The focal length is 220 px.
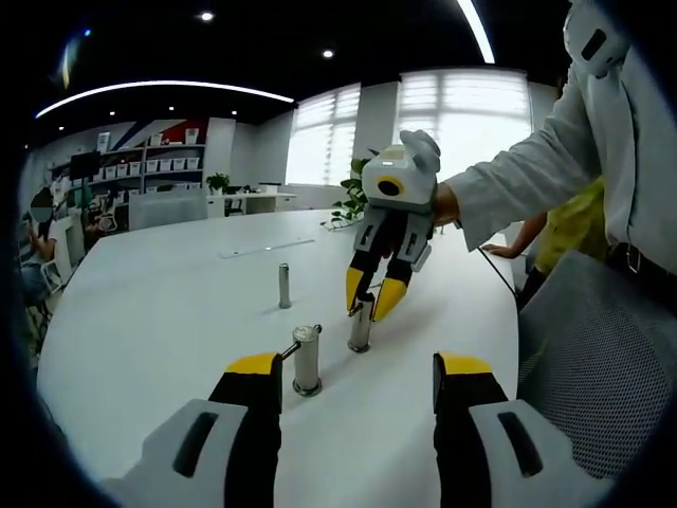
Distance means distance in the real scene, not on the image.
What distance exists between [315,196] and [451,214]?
3.56 meters

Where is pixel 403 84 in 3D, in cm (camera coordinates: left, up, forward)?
(-68.0, 237.8, 231.7)

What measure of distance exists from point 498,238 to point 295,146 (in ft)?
12.70

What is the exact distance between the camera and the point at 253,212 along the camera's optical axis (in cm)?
353.7

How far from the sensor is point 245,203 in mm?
3795

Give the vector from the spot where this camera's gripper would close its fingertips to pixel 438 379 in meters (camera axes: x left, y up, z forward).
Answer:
(-0.035, 0.003, -0.030)

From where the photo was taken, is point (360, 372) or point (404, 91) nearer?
point (360, 372)

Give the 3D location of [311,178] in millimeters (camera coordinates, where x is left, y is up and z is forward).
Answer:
(734, 1390, 3670)

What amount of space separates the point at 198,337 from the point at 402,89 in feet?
10.86

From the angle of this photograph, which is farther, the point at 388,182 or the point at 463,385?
the point at 388,182

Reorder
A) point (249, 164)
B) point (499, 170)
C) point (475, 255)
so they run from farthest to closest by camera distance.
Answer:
1. point (249, 164)
2. point (475, 255)
3. point (499, 170)

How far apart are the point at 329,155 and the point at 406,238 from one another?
140.30 inches

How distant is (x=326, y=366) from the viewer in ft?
0.67

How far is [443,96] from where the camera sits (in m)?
2.05

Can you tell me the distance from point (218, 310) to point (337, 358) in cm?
18.0

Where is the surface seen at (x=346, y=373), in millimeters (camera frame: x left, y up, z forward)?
(7, -112, 198)

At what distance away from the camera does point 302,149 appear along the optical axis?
3.74 meters

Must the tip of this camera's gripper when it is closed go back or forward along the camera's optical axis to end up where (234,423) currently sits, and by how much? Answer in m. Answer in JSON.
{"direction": "back", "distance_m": 0.071}

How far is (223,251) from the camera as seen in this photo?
0.50 m

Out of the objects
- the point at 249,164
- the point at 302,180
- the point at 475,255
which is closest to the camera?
the point at 475,255

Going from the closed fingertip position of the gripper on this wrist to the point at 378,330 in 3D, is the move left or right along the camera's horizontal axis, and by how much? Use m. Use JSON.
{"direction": "right", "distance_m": 0.028}

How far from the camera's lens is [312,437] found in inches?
4.91

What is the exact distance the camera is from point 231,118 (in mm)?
3976

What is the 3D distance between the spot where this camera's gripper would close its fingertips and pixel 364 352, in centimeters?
12.4

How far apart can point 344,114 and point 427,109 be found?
142.6cm

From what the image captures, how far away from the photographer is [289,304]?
0.30m

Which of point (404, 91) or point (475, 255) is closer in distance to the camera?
point (475, 255)
